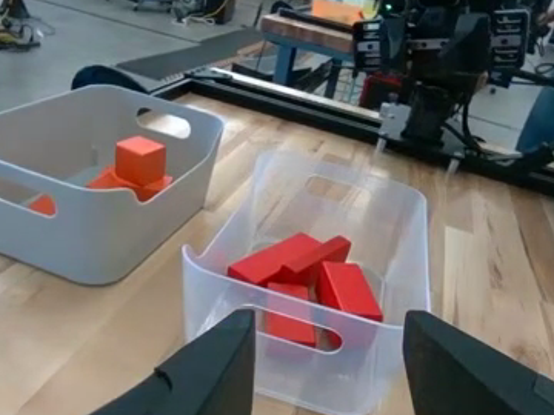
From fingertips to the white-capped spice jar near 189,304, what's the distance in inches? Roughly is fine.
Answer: I don't see the white-capped spice jar anywhere in the frame.
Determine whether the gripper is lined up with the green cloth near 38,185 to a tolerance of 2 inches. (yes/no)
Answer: No green cloth in view, so I can't say.
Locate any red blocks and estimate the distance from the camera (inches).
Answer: 302,275, 15 inches
